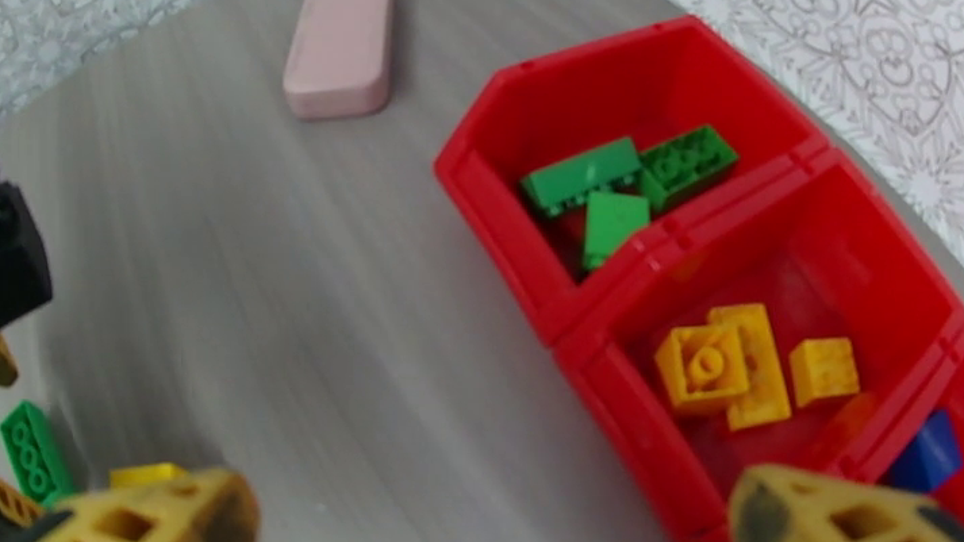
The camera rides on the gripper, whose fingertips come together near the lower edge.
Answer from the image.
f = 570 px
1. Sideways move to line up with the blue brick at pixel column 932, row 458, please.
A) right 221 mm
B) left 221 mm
A
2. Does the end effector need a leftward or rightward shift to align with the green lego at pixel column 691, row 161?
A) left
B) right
B
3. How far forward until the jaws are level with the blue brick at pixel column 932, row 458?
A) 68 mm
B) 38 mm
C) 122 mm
A
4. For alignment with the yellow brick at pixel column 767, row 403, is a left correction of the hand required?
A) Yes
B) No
B
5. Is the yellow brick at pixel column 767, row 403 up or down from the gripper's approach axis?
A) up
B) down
B
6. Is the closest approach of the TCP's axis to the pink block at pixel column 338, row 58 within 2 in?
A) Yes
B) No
B
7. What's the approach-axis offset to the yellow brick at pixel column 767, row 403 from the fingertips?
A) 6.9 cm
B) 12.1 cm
B
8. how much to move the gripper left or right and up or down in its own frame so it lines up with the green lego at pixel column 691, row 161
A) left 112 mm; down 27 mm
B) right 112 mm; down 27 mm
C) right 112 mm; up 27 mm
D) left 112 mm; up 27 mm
B
